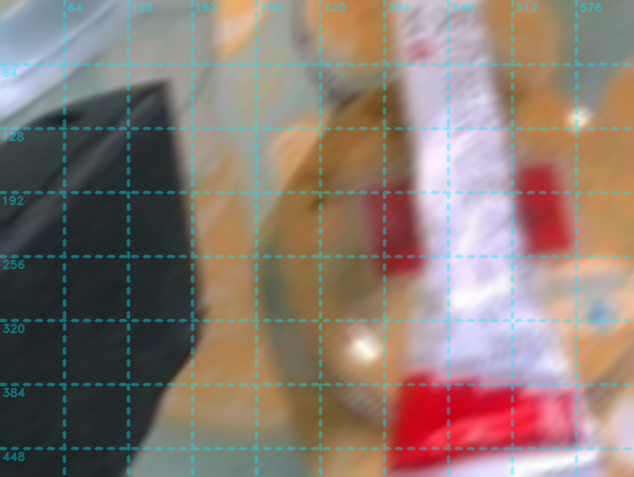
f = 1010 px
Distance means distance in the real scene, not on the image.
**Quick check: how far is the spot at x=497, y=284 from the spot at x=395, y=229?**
about 2.9 cm

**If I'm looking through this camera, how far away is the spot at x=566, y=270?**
about 17.8 cm

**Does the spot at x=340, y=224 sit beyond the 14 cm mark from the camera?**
yes

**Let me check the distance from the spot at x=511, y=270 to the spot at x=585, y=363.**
about 2.6 cm

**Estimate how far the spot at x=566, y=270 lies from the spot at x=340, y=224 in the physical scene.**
about 4.2 cm

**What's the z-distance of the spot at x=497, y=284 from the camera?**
about 15.9 cm

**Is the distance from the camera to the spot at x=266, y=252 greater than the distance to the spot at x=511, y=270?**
yes

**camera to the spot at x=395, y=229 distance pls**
about 18.3 cm

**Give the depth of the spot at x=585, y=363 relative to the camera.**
about 17.2 cm

